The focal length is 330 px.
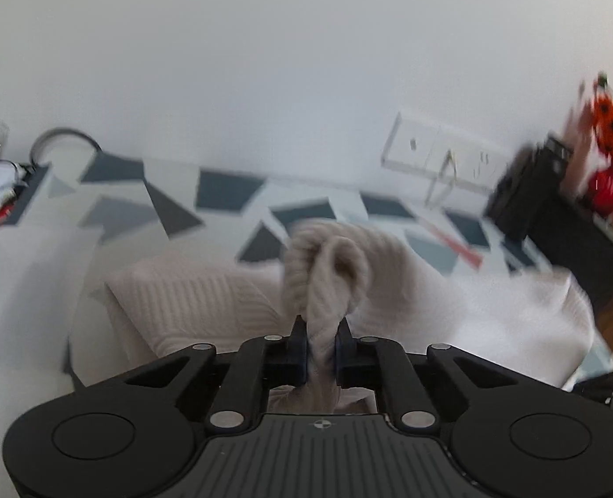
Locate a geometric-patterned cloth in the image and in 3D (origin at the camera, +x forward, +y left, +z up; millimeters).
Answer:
(228, 190), at (447, 110, 81)

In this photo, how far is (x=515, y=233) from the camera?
22.99 inches

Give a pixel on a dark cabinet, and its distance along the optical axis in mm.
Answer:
(584,245), 495 mm

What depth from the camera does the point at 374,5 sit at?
0.367 meters

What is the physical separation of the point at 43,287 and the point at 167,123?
29.7cm

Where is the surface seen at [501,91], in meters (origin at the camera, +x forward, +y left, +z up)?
(0.470, -0.354, 0.289)

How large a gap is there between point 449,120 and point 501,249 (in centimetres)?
26.3

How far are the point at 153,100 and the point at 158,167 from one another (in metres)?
0.102

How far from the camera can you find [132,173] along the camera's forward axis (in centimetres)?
42.0

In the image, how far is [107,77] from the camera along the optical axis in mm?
364

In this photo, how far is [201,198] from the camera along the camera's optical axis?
416mm

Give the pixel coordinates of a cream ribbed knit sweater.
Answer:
(197,303)

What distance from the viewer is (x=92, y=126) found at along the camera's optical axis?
0.402m

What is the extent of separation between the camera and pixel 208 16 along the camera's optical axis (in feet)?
1.132

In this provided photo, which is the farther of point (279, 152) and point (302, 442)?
point (279, 152)

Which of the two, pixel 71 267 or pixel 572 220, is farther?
pixel 572 220

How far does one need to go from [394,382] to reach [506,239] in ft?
2.160

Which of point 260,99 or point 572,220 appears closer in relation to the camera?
point 260,99

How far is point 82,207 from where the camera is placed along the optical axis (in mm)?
340

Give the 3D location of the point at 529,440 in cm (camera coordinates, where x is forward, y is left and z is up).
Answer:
(4.5, -4.3, -3.8)
